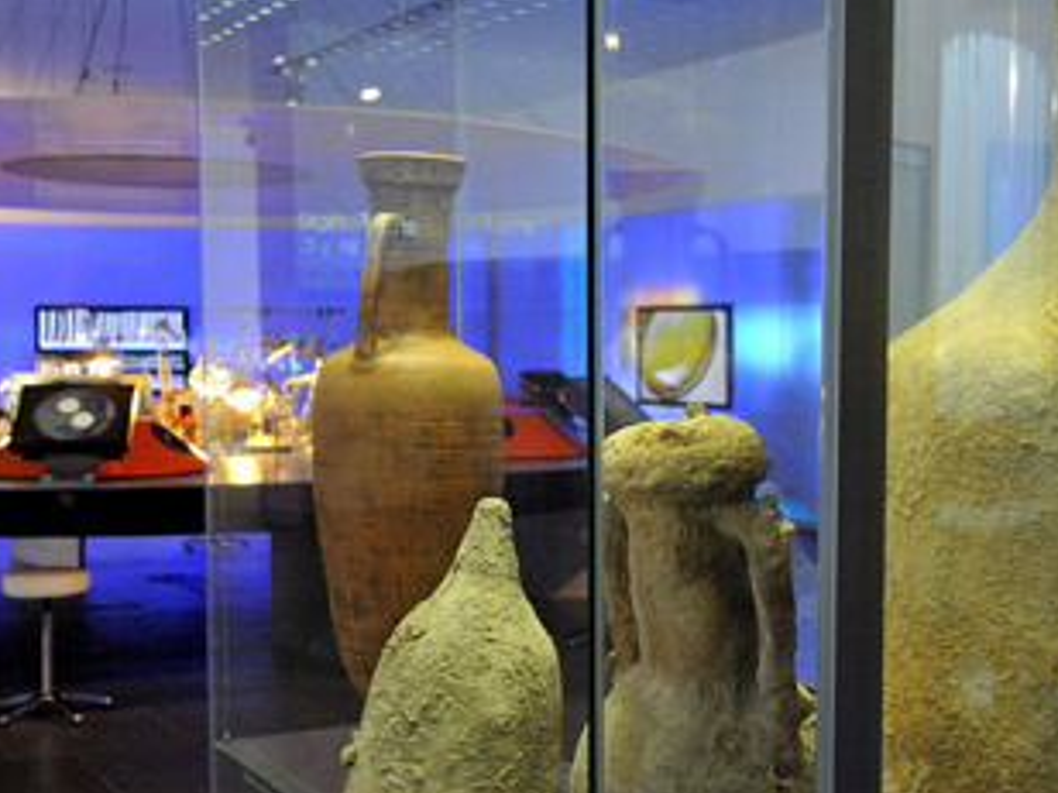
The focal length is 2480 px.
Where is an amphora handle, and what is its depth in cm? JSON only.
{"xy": [372, 286], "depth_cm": 318.7}
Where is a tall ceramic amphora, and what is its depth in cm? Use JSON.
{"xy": [403, 420], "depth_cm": 316.7}
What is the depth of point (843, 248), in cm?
236.0
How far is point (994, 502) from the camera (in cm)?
236.1
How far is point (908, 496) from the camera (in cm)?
237.2
